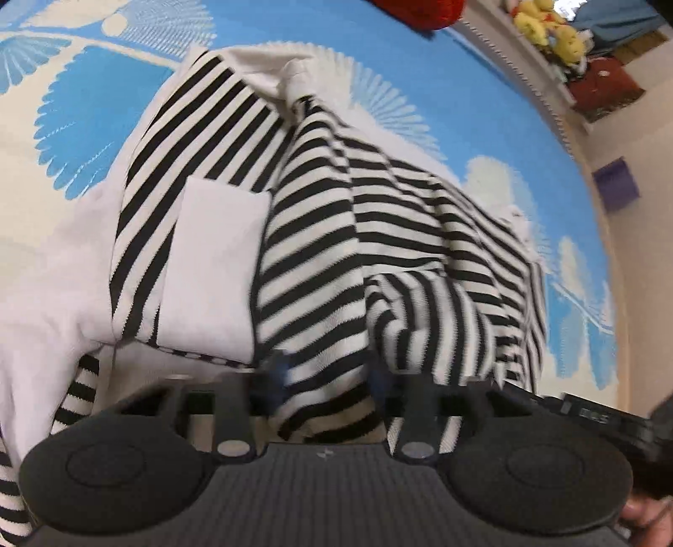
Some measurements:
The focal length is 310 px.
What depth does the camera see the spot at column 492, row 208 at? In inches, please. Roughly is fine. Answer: 16
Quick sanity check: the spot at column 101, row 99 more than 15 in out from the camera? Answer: no
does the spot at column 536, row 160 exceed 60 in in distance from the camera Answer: no
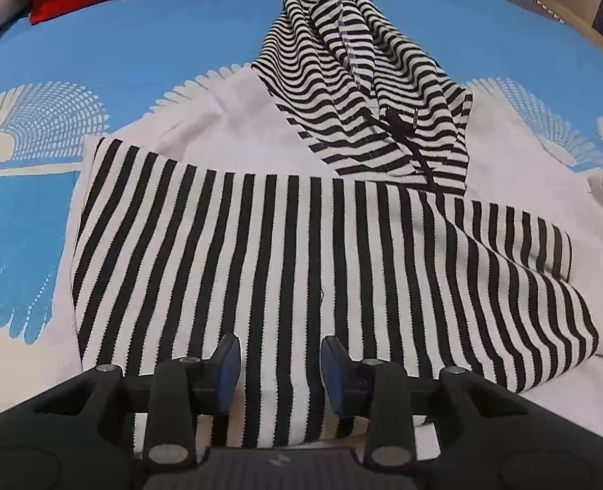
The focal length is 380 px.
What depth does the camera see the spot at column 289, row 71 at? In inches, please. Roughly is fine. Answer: 15
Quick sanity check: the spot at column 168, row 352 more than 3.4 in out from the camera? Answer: yes
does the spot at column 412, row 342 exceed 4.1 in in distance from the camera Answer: yes
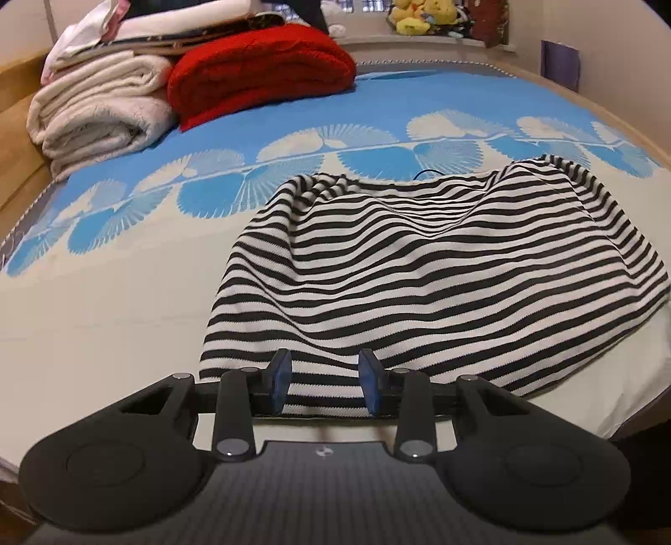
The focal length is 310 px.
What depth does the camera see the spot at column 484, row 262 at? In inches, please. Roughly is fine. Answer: 10
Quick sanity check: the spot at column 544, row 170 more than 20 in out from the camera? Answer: no
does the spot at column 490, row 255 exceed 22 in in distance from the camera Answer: no
